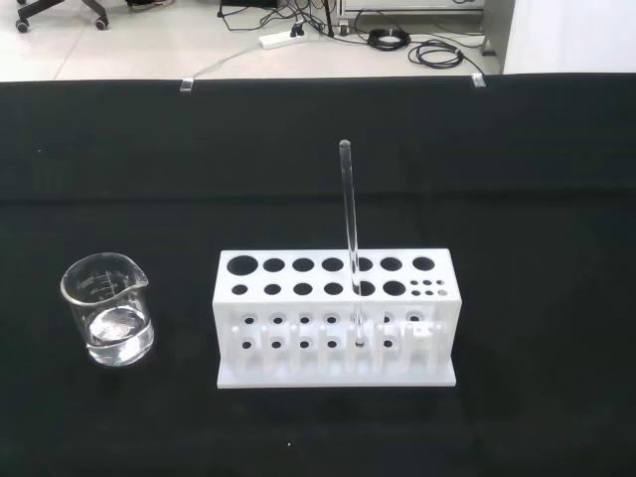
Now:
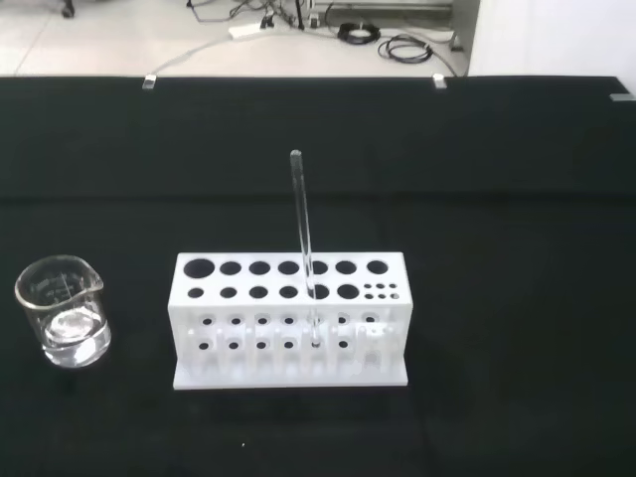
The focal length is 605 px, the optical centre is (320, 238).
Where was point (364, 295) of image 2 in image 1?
[410, 292]
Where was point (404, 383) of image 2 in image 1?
[452, 383]
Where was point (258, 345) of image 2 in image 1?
[301, 344]
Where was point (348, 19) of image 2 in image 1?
[378, 25]
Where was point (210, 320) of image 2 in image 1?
[252, 319]
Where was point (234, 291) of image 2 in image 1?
[278, 288]
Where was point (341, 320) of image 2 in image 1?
[385, 319]
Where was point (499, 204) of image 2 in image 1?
[544, 202]
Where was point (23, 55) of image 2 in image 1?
[59, 65]
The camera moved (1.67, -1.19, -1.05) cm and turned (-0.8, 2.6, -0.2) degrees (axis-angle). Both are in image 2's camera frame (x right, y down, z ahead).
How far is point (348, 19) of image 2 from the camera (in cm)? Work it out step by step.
Match in image 1: (378, 25)
Lens distortion: small
Corrected for the turn = (378, 25) rotated by (0.8, -2.6, 0.2) degrees = (351, 16)
Parallax in x = 351 - 348 = 3 px, too small to triangulate
Depth: about 308.5 cm
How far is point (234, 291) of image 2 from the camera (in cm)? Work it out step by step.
Match in image 1: (278, 288)
Lens distortion: small
Corrected for the turn = (278, 288) rotated by (0.8, -2.6, 0.2) degrees = (250, 279)
Parallax in x = 250 - 234 = 16 px
Pixels from centre = 250 - 320 = -70 px
Depth = (focal length * move right - pixels from centre * move ahead) / parallax = (605 * 1.67 - (-70) * (-1.05)) / 16 = (1010.35 - 73.5) / 16 = 936.85 / 16 = 58.6 cm
